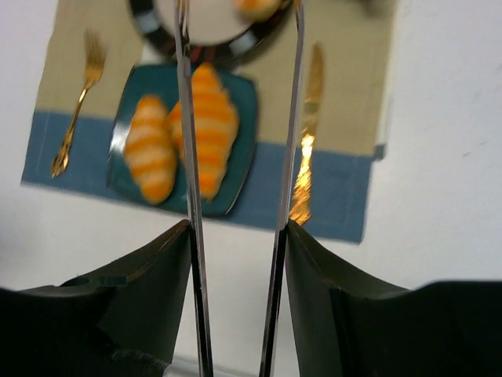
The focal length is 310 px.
Relative to my fingers, the round plate near 216,47 is on my left.
The gap from the gripper tips to the teal plate near 158,80 is around 0.315 m.
The forward offset of the round plate near 216,47 from the gripper's fingertips along the approach axis is 0.308 m.
